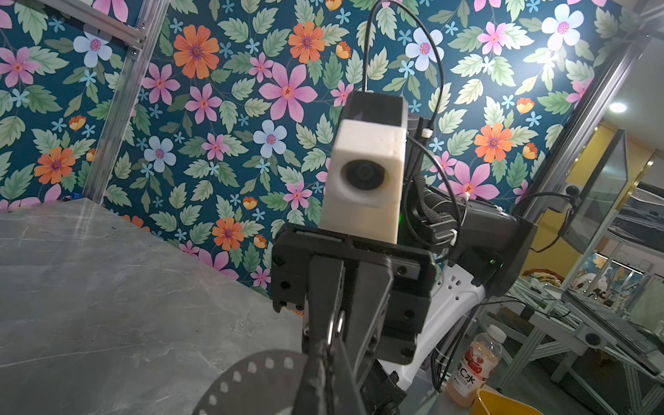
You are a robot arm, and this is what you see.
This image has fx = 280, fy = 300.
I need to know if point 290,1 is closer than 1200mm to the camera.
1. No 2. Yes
2
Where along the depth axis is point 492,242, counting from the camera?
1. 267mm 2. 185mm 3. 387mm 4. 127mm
3
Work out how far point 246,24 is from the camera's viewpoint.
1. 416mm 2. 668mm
2
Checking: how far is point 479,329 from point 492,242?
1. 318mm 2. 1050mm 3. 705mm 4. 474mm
4
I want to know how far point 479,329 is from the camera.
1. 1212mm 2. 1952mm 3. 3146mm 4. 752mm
4
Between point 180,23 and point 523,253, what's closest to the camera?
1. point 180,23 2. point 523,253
2
